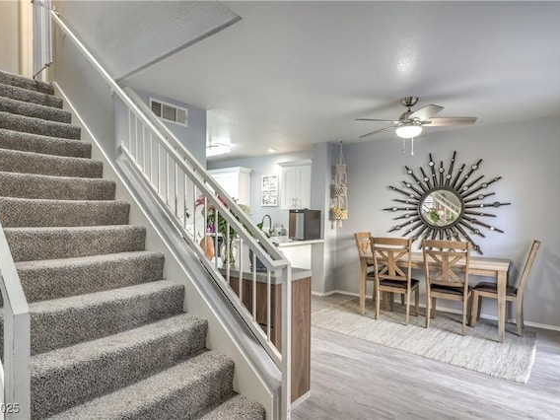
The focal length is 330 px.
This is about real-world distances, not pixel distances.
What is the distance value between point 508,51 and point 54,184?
337 centimetres

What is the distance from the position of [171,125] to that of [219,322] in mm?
2308

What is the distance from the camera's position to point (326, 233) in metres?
5.35

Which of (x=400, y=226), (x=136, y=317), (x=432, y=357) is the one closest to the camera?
(x=136, y=317)

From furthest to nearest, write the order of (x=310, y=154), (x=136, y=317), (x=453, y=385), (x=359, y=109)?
(x=310, y=154) > (x=359, y=109) > (x=453, y=385) > (x=136, y=317)

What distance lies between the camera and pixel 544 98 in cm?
327

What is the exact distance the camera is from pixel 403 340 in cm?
343

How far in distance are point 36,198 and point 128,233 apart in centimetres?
67

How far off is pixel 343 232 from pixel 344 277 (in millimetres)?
740

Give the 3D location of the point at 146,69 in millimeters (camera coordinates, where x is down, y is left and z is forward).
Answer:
(-1169, 1111, 2770)

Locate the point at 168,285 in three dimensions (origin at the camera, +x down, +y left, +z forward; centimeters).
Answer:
(49, 73, 219)

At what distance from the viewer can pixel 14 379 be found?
920mm

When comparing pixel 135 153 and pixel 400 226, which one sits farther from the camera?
pixel 400 226

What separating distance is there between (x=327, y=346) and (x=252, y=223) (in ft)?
6.19

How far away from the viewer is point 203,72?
110 inches

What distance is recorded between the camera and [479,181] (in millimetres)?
4374

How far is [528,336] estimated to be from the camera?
3.61 metres

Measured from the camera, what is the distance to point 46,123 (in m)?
2.93

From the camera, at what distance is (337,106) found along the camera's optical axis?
11.8 ft

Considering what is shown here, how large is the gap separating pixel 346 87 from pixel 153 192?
1.93m

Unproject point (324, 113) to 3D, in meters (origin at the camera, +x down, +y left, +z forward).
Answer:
(-1.11, -0.52, 3.85)

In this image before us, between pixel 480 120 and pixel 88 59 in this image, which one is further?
pixel 480 120

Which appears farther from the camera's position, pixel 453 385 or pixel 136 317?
pixel 453 385
